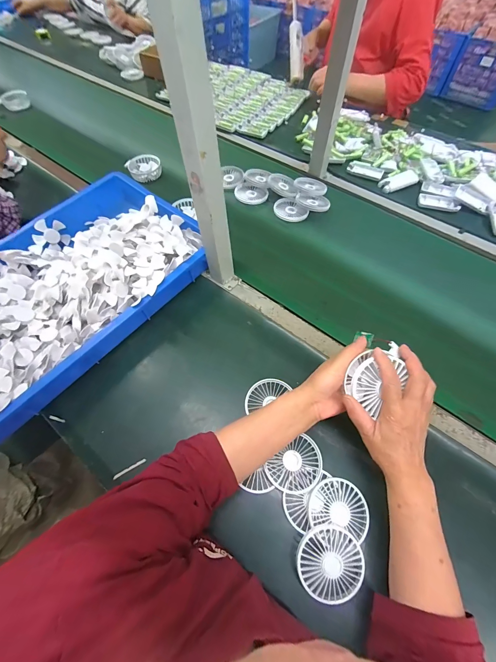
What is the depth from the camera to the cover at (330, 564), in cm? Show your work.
Edge pixels: (330, 524), (330, 605)
Physical span parallel to the image plane ≈ 10.8 cm
Span in pixels = 605 − 524 = 81 px
Focal length ≈ 280 px
Distance = focal length × physical span / span in pixels = 280 × 10.8 / 81 = 37.3 cm
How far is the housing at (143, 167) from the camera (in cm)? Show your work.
Edge pixels: (124, 167), (162, 167)
Physical span parallel to the image plane ≈ 10.7 cm
Span in pixels = 162 − 124 = 38 px
Distance = focal length × physical span / span in pixels = 280 × 10.7 / 38 = 78.8 cm
